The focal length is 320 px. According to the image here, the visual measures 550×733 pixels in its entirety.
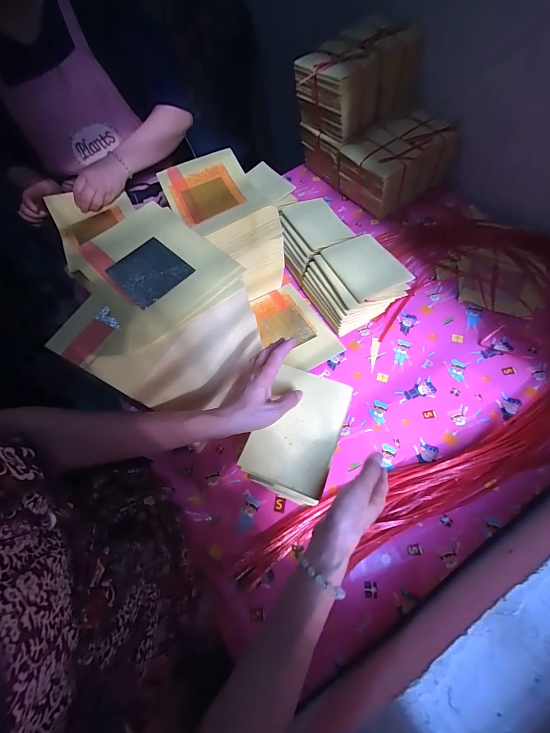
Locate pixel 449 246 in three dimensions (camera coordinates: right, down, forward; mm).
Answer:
(397, -274, 724)

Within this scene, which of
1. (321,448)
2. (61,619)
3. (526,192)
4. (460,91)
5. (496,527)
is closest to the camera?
(61,619)

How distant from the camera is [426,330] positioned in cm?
66.5

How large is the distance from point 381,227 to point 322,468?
2.125 ft

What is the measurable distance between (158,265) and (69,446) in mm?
264

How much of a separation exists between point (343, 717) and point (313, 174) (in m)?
1.105

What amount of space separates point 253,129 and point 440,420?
127.8 centimetres

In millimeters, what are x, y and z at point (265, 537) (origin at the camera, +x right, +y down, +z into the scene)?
(-16, 281, 522)

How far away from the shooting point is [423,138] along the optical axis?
0.725 m

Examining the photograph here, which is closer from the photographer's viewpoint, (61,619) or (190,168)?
(61,619)

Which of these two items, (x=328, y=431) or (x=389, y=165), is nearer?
(x=328, y=431)

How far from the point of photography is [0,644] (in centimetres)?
15.8

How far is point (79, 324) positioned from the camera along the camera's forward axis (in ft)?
1.371

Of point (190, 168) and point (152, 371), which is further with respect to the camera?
point (190, 168)

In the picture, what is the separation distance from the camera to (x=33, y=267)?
6.040 ft

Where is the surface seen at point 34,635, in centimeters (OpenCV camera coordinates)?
(-13.2, 14.8, 17.4)

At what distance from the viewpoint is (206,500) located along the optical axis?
22.36 inches

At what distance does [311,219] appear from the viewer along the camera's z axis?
778 millimetres

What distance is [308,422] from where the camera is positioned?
1.466 feet

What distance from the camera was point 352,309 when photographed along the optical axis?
618 millimetres

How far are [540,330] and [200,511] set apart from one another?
0.728 metres

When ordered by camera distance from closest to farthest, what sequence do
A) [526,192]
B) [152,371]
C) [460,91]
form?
1. [152,371]
2. [460,91]
3. [526,192]

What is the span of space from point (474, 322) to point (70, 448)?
2.388 ft
